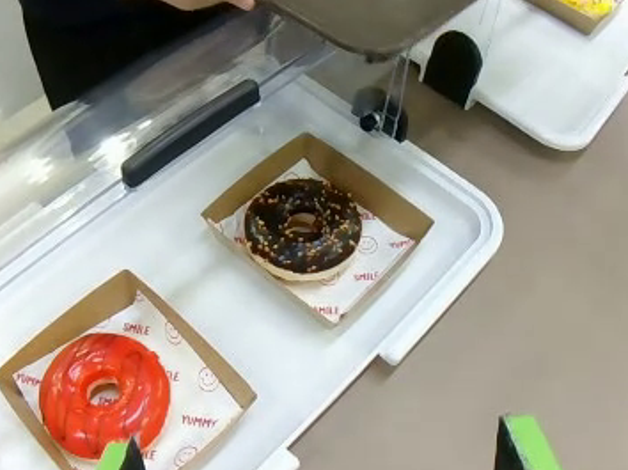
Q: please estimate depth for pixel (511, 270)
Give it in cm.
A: 53.5 cm
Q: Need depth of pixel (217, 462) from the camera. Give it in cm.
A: 41.7 cm
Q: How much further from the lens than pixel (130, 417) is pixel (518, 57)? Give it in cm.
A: 29.2 cm
